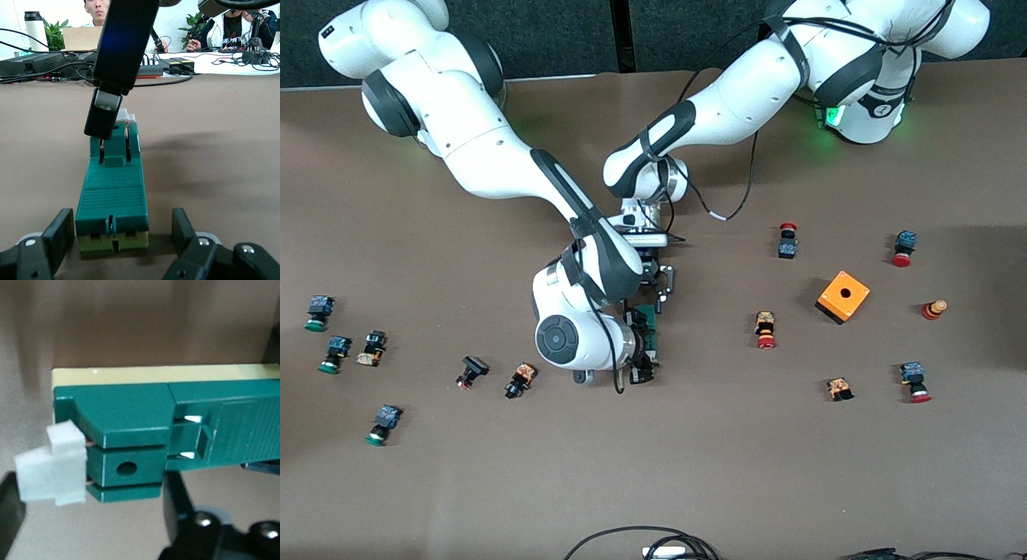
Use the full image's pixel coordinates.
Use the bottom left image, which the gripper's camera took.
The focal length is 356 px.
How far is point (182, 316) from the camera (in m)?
0.167
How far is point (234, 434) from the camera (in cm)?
16.6
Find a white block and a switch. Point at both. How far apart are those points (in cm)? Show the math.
White block: at (51, 472), depth: about 13.8 cm
Switch: at (193, 412), depth: about 15.3 cm
Difference in the image plane: about 6.2 cm
Depth difference = 15.3 - 13.8 = 1.5 cm
Total distance = sqrt(difference in the image plane^2 + depth difference^2) = sqrt(6.2^2 + 1.5^2) = 6.4 cm
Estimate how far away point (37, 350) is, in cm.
16.2
